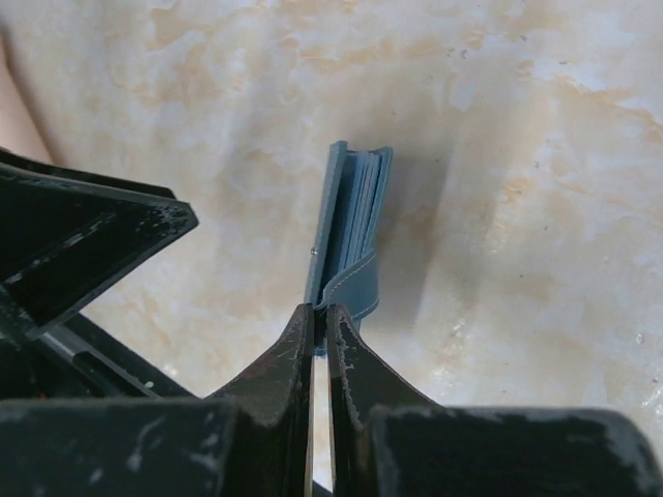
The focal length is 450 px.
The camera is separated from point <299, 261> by 10.9 inches.
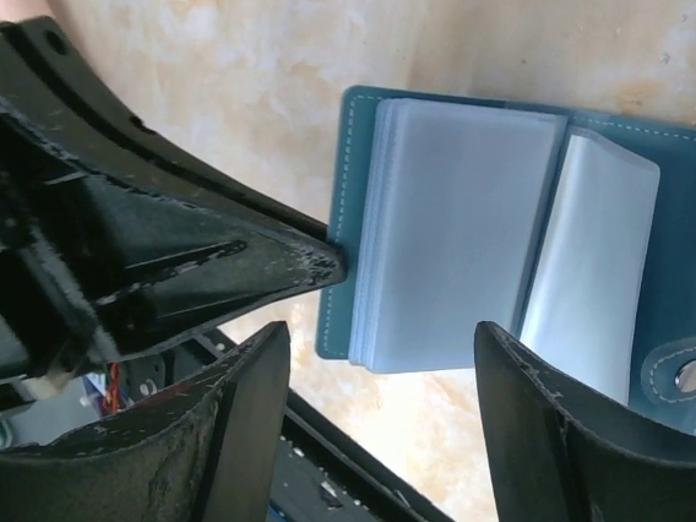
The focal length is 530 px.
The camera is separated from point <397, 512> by 11.3 inches.
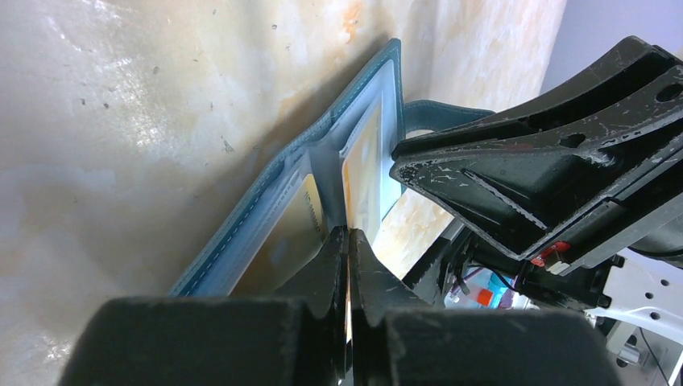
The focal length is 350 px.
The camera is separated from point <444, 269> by 15.6 inches.
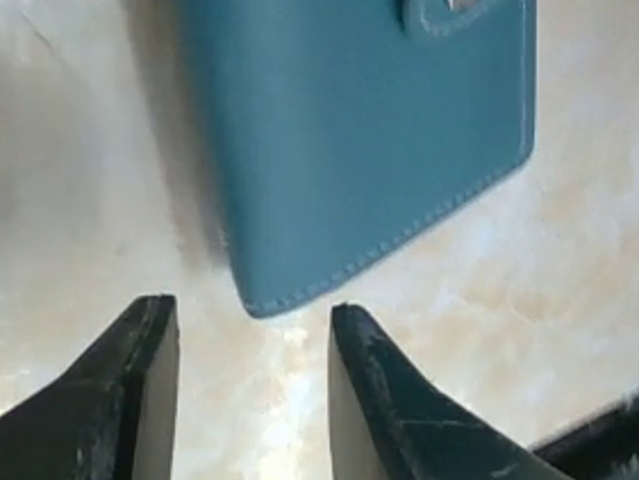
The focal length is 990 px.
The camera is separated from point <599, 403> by 13.1 inches.
